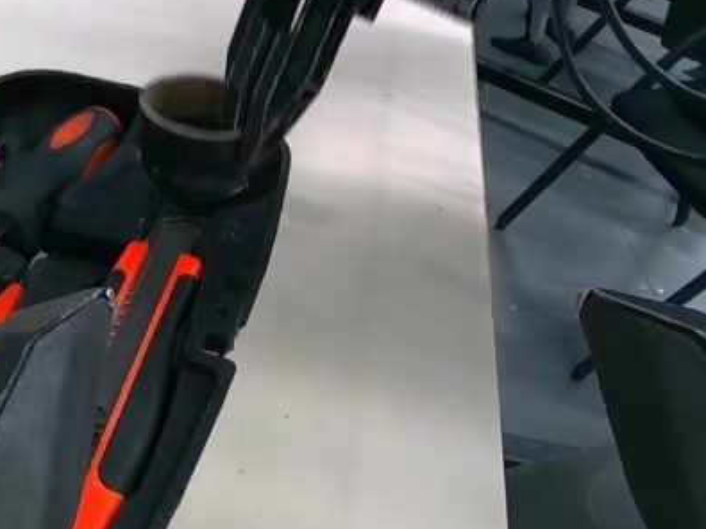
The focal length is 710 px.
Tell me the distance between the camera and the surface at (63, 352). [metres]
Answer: 0.080 m
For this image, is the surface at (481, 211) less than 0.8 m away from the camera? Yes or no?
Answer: yes
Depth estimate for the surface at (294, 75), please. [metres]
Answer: 0.259 m
